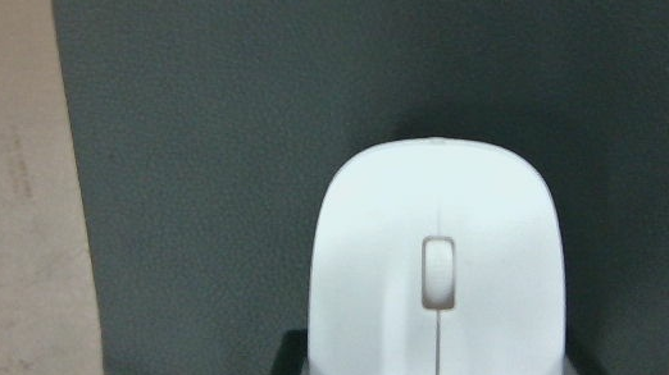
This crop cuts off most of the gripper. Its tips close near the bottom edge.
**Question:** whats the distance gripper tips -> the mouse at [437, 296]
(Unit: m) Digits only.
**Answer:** 0.032

